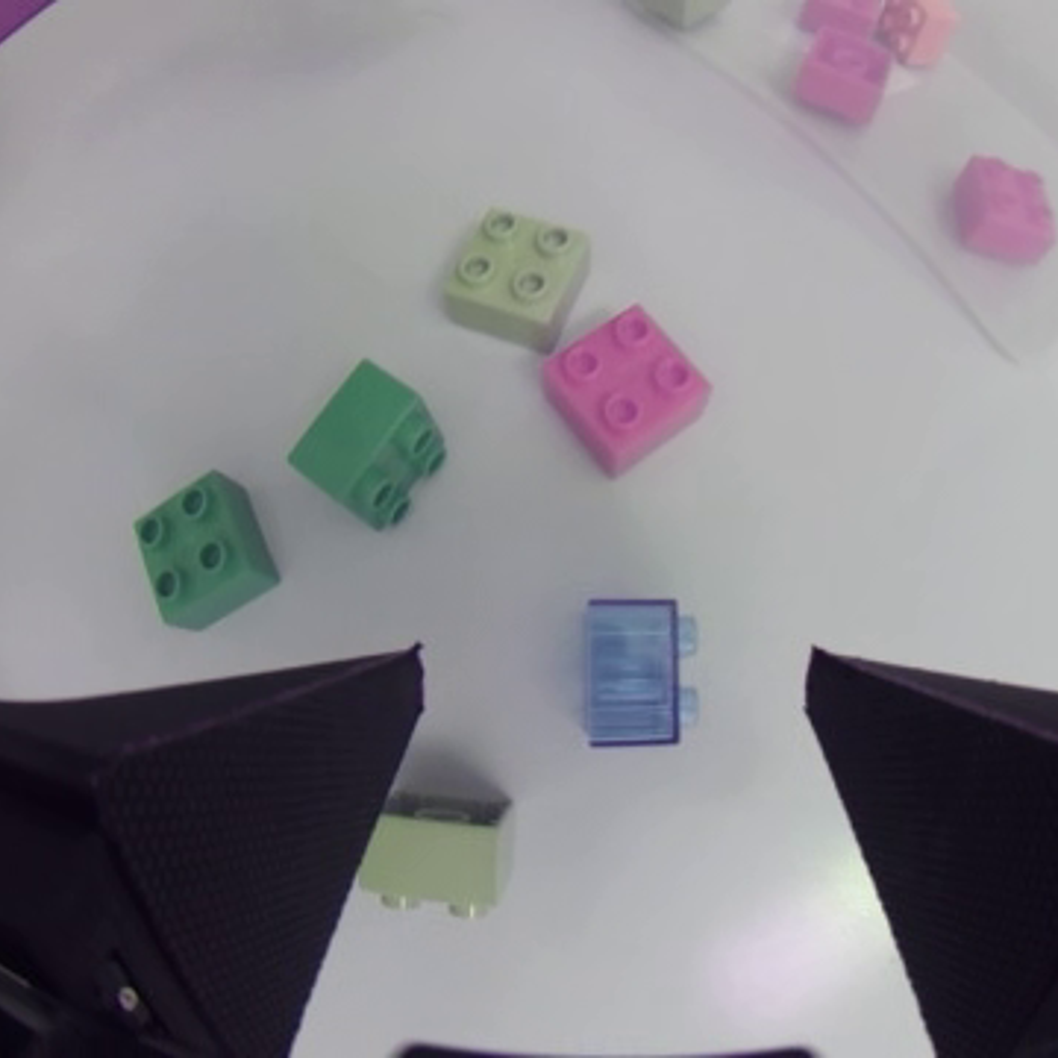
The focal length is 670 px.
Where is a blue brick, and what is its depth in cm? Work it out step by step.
Location: (636, 674)
Edge pixels: (636, 601), (636, 745)
Size in the image = 745 - 601 = 144 px
Physical size ≈ 3.1 cm
Depth = focal length × physical size / size in the image = 670 × 3.1 / 144 = 14.4 cm
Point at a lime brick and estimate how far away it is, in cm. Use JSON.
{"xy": [436, 856], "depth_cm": 12.3}
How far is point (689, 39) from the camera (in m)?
0.230
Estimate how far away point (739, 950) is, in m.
0.148
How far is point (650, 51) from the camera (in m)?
0.228
